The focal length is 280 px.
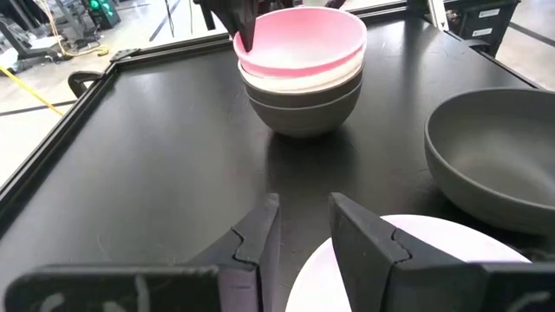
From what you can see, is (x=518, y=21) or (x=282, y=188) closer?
(x=282, y=188)

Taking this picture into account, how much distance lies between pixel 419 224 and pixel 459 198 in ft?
0.221

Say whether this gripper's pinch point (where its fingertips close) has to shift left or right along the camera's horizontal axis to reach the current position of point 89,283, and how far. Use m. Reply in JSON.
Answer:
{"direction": "left", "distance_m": 0.034}

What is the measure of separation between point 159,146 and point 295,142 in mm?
211

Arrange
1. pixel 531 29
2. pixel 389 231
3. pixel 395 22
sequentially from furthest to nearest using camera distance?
1. pixel 531 29
2. pixel 395 22
3. pixel 389 231

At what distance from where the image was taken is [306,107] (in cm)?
30.1

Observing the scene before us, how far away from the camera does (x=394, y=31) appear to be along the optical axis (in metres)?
0.607

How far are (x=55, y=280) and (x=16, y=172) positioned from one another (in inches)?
20.13

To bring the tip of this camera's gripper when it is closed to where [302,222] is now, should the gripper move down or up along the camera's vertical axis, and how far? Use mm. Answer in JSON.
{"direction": "down", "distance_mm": 46}

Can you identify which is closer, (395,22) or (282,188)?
(282,188)

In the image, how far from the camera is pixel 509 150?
0.289 meters

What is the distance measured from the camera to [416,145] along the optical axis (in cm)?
34.5

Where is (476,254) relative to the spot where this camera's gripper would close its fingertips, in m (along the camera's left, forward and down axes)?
(-0.111, 0.062, 0.040)

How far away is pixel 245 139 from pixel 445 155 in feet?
0.822

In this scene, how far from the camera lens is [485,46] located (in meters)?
0.501

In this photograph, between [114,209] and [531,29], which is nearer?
[114,209]

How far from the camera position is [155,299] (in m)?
0.036

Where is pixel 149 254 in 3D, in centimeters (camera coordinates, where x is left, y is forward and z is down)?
(13.5, 29.0, 9.9)

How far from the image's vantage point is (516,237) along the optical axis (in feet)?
0.796

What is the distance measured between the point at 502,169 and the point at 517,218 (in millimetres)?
125

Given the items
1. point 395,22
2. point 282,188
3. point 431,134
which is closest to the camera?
point 431,134

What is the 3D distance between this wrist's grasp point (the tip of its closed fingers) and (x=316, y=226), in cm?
18.4

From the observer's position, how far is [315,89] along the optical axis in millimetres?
288

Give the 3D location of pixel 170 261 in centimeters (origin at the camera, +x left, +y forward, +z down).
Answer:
(11.0, 28.1, 10.3)

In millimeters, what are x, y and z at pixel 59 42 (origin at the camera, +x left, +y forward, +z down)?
(3121, 3939, -1648)

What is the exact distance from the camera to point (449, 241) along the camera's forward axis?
0.179 metres

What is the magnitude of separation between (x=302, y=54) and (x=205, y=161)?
195mm
